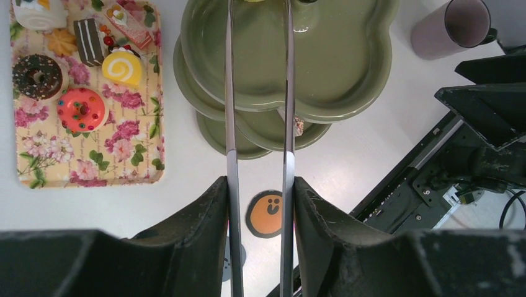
[request] If this photo were rotated a quarter turn anticlockwise, which part would the donut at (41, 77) end up in, top or bottom?
[reply] bottom
[request] From the wrist camera's view, on which side of the gripper, right or left, could another object sit without sharing the donut's side?
[reply] right
[request] To group a napkin with the floral tray at (112, 156), which side of the photo, left or right, should it be placed on?
[reply] left
[request] Looking at a transparency of this image from the side where it reads correctly, is the floral tray at (112, 156) to the right or left?
[reply] left
